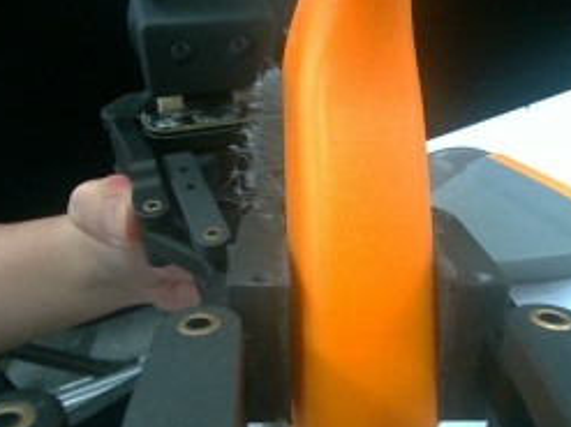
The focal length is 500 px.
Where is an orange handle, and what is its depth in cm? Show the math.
Location: (359, 208)
Endpoints: (292, 252), (430, 250)
Size in the image = √((430 − 292)² + (252 − 250)²) = 138 px
Actual size ≈ 2.2 cm
Distance = focal length × actual size / size in the image = 500 × 2.2 / 138 = 8.0 cm
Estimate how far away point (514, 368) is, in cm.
6.8
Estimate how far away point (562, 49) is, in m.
1.175
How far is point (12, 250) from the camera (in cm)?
29.0
